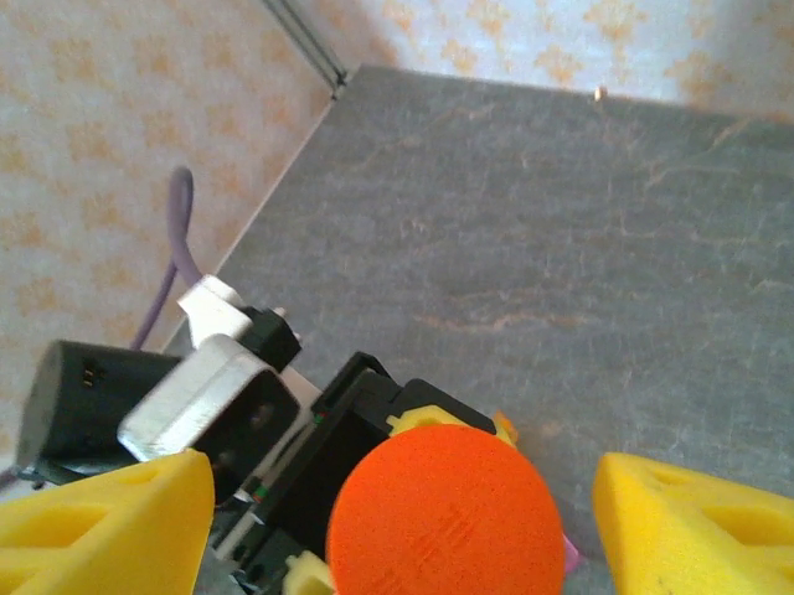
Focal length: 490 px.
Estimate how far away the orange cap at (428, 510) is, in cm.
10.2
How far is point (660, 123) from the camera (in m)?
0.487
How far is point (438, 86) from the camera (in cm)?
67.1
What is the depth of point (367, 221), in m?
0.631
